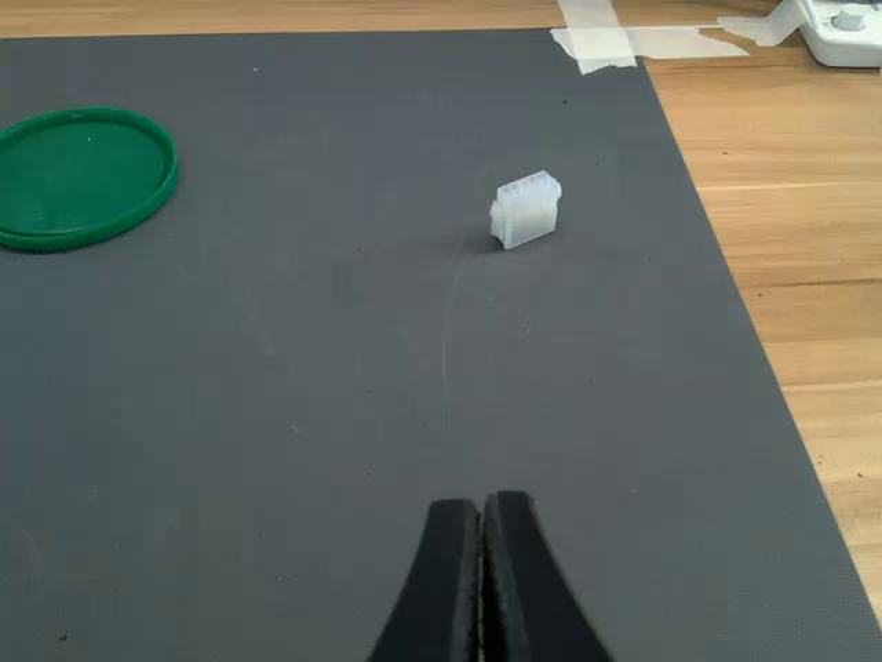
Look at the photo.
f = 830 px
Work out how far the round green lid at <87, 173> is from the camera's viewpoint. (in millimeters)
358 mm
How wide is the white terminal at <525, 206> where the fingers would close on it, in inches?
1.2 in
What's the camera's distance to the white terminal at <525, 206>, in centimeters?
32.7 cm
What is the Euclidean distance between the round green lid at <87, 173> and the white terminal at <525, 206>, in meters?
0.186 m
